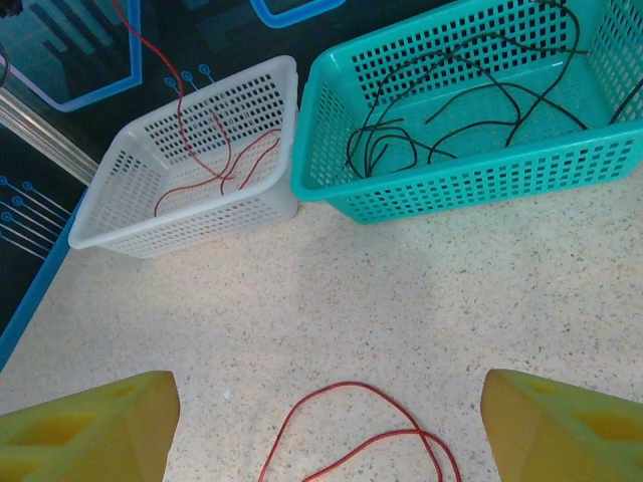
Q: distance from camera to the teal basket at (482, 186) in cm? Round it. Tell me briefly. Write 'missing' for anything that's not in the picture.
A: Roughly 38 centimetres.
